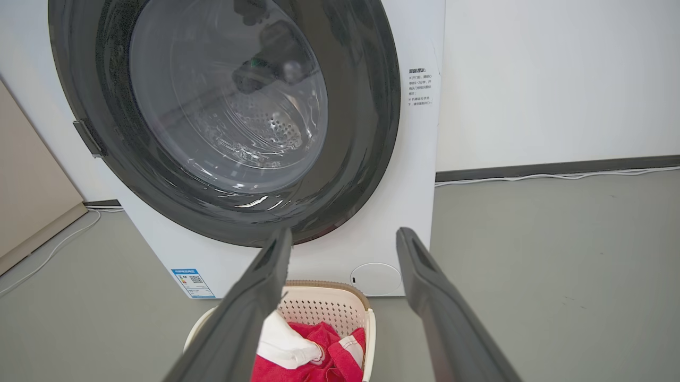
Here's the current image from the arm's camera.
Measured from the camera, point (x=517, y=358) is 19.0 inches away.
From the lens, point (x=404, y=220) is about 18.8 inches away.
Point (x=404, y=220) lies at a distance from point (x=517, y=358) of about 13.3 inches.
